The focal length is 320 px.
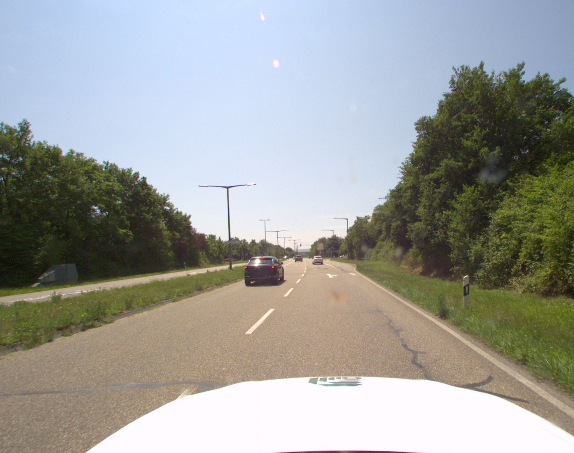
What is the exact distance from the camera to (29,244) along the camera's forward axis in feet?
89.2

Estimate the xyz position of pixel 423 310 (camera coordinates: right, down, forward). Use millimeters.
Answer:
(3523, 2138, 7787)

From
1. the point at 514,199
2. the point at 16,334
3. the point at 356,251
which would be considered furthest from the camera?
the point at 356,251

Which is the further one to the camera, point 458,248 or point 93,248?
point 93,248

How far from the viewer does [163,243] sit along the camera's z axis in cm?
4861

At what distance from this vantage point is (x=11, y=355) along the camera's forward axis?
18.8 ft

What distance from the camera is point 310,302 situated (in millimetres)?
10349

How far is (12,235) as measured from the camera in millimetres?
26210

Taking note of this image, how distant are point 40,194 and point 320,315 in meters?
28.0

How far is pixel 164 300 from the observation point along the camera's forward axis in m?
11.8

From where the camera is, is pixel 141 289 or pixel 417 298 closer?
pixel 417 298

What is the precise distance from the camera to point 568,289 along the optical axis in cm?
885

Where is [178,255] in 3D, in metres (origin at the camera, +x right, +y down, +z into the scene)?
(-18.79, 5.25, 60.93)

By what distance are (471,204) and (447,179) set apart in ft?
8.24

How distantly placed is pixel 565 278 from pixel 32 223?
37.1 metres

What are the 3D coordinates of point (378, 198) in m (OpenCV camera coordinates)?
(9.41, -2.78, 32.02)

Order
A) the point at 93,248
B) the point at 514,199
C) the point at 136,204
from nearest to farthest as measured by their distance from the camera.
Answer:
the point at 514,199 < the point at 93,248 < the point at 136,204

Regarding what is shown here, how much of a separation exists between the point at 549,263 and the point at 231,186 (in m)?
30.1

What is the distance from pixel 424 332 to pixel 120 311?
25.9 feet

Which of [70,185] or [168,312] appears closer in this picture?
[168,312]

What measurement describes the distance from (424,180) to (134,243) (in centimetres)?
3971

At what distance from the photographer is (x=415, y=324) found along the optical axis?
6402 millimetres

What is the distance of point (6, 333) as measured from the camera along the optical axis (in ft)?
19.6
